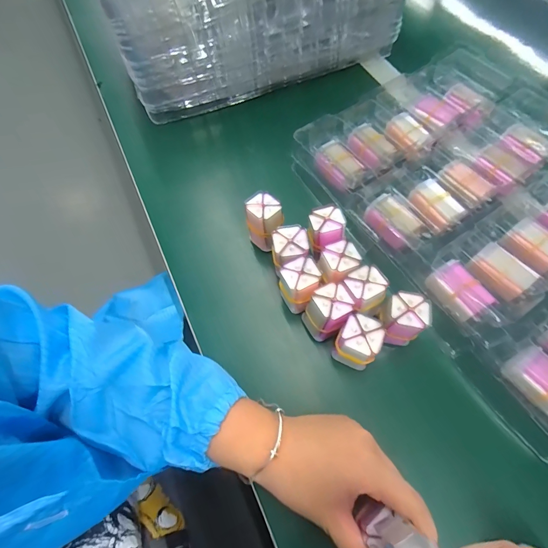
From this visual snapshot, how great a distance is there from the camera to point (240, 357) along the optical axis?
0.330 metres

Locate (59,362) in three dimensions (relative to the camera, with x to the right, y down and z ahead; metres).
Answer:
(-0.164, 0.067, 0.246)

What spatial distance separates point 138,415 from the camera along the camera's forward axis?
0.251 metres

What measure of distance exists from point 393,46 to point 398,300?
470 mm

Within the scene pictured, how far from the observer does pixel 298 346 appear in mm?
337

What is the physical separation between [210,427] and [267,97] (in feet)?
1.536

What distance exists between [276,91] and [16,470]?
528 millimetres

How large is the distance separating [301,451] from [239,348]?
119mm

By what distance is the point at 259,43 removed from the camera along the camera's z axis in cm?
43.5

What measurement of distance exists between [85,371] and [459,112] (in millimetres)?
491

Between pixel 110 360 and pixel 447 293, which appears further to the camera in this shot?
pixel 447 293

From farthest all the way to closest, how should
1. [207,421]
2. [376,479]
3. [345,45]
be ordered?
[345,45] → [207,421] → [376,479]

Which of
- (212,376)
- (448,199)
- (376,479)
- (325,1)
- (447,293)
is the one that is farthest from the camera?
(325,1)

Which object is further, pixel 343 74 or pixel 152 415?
pixel 343 74

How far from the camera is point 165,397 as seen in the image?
10.18 inches

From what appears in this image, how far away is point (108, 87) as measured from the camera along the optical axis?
506 mm

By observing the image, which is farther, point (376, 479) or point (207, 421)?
point (207, 421)

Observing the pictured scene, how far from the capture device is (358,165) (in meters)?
0.391

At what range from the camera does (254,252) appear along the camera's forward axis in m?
0.389

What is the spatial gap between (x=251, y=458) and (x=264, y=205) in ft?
0.756

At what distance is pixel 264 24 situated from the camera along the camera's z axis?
16.49 inches

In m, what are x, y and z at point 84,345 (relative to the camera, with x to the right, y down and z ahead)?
(-0.150, 0.057, 0.255)

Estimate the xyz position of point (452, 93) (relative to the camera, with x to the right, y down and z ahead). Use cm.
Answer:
(24.6, -24.9, 44.2)
